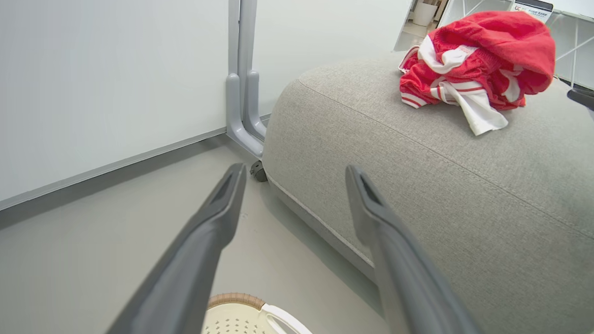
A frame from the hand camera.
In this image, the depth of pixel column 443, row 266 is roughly 13 inches.
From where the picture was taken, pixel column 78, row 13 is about 14 inches away.
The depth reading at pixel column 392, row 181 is 14 inches.
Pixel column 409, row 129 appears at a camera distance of 14 inches.
